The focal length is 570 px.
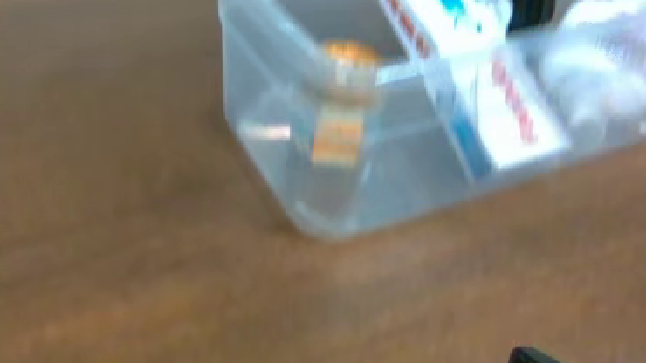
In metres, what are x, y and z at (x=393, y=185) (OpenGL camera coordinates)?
(0.029, -0.002, -0.254)

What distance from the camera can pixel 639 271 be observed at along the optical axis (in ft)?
0.904

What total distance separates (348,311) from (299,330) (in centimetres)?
2.3

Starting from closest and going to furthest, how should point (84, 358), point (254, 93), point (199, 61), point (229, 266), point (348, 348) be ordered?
1. point (84, 358)
2. point (348, 348)
3. point (229, 266)
4. point (254, 93)
5. point (199, 61)

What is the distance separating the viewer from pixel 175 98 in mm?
327

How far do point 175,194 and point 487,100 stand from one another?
147 millimetres

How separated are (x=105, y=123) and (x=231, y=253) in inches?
4.56

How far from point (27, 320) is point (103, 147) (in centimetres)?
10.8

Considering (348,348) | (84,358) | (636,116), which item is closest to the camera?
(84,358)

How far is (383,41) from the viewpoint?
1.152 feet

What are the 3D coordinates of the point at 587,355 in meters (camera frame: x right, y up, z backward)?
(0.102, -0.068, -0.239)

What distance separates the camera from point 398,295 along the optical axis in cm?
24.6

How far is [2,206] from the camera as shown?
25.0 centimetres

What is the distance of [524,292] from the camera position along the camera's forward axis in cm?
25.7

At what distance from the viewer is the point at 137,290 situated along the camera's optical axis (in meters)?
0.228

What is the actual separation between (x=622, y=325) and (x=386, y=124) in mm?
129

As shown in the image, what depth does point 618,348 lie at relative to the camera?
244 mm

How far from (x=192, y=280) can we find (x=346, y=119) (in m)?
0.093

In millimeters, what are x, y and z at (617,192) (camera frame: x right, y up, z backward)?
(149, -6, -317)

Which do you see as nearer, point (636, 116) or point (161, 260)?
point (161, 260)

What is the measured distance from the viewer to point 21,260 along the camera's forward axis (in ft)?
0.752

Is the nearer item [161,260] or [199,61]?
[161,260]

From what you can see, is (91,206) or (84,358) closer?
(84,358)
